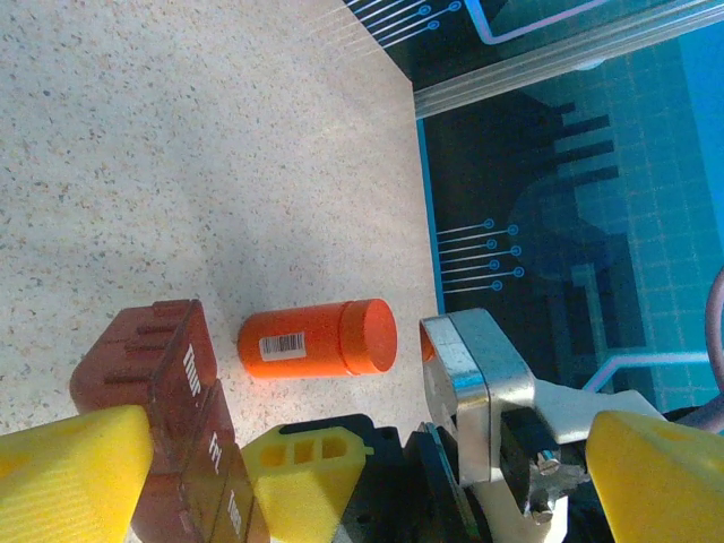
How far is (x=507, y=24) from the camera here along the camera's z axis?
668mm

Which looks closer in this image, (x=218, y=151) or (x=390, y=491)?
(x=390, y=491)

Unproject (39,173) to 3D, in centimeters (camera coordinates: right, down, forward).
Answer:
(-16.7, -5.0, 22.5)

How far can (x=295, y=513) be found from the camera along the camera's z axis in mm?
171

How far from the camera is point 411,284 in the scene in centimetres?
65.3

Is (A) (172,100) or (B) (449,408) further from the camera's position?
(A) (172,100)

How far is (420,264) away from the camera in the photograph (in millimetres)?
700

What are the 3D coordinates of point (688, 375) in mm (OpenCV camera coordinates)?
(463, 148, 618)

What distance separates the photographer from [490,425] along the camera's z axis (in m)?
0.118

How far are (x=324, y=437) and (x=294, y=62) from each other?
1.336 feet

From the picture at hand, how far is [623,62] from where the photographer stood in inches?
27.28

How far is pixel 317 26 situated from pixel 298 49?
0.070 m

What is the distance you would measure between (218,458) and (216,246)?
0.215 meters

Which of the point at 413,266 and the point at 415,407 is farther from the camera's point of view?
the point at 413,266

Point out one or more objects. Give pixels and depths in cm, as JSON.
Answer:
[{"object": "orange cylindrical plastic bottle", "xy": [317, 338], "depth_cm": 29.6}, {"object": "speckled beige tabletop", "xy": [170, 136], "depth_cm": 30.4}]

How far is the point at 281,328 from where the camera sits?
314 mm

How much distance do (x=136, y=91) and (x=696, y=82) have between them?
753mm

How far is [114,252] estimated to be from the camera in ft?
0.839
